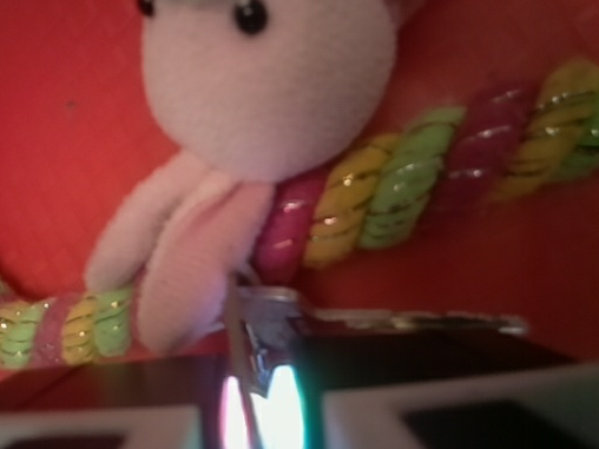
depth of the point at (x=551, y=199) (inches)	2.6
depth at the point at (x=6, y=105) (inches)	3.8
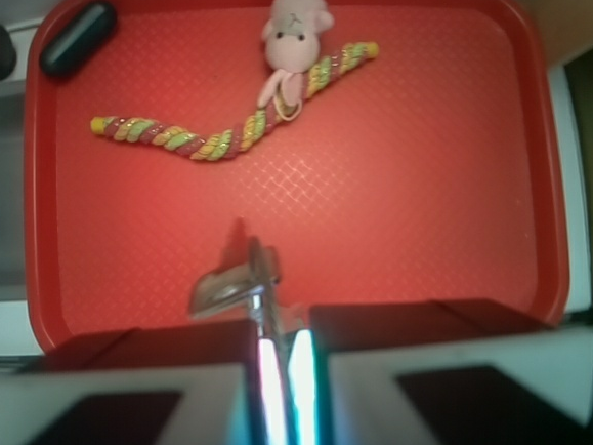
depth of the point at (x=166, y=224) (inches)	9.6
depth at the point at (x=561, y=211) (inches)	9.7
